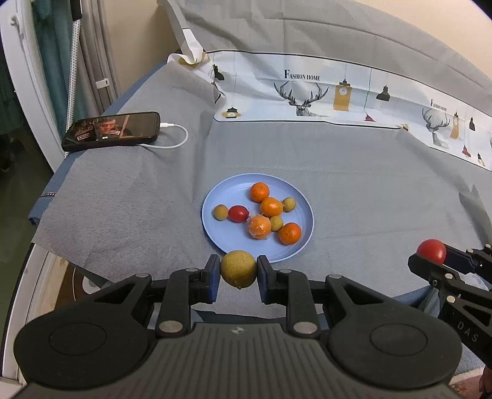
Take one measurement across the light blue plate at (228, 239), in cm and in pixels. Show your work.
Real size ≈ 20.0 cm
Opposite edges: (203, 204), (313, 228)
Apparent size = √((313 - 203)² + (228 - 204)²) = 113 px
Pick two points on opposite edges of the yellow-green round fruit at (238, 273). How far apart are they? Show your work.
Real size ≈ 2.4 cm
Opposite edges: (238, 250), (238, 288)
Apparent size = 288 - 250 = 38 px
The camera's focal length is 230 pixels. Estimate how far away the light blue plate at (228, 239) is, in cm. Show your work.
Distance = focal length × real size / apparent size = 230 × 20.0 / 113 = 40.7 cm
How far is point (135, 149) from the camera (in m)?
0.30
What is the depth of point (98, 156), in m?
0.27
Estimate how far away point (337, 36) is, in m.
0.54
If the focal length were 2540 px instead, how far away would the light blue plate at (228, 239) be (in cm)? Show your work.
Distance = focal length × real size / apparent size = 2540 × 20.0 / 113 = 449.6 cm
